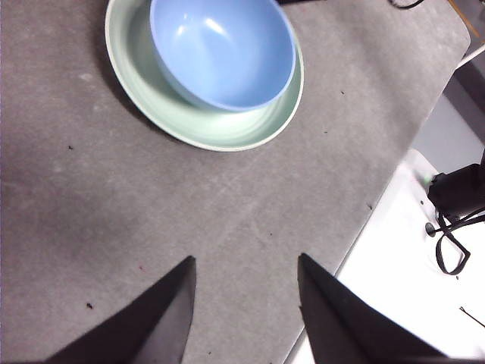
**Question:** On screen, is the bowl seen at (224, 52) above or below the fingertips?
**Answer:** Above.

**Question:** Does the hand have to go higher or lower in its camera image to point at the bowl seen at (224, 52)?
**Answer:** Up.

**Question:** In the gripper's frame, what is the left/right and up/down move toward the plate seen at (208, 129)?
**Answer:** Left by 4.1 cm; up by 0.1 cm.

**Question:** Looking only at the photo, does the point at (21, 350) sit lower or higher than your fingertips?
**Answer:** Lower.

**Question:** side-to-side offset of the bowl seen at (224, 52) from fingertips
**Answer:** Left by 2.7 cm.

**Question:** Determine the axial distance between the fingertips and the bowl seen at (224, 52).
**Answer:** 30.7 cm.

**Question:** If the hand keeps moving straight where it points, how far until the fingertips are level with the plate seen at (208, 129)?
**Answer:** 23.2 cm.

